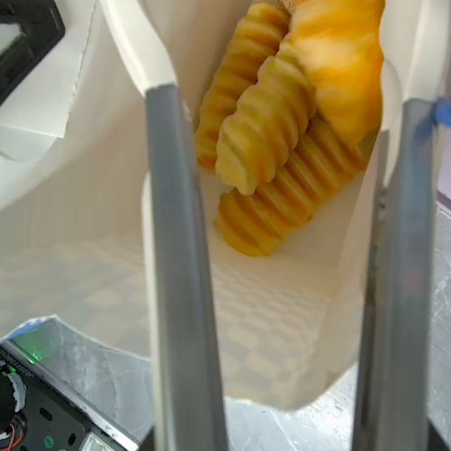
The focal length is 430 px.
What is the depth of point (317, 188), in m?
0.325
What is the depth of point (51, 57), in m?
0.170
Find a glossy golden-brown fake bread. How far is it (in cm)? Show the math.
Position in the image: (285, 117)
Edges: (225, 184), (302, 69)
Apparent size = √((302 − 225)² + (184 − 69)²) = 138 px
Real size ≈ 9.0 cm
Distance = focal length × real size / apparent size = 430 × 9.0 / 138 = 28.0 cm
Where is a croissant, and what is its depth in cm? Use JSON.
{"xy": [345, 18], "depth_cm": 25.3}
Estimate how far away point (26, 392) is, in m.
0.424
